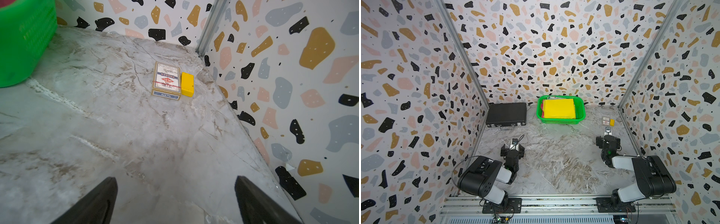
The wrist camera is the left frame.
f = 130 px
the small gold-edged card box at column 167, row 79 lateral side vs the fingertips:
left
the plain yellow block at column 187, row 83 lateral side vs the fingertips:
right
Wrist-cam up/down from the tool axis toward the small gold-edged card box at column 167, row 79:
up
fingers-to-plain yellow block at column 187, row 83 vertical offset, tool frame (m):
up: 0.013
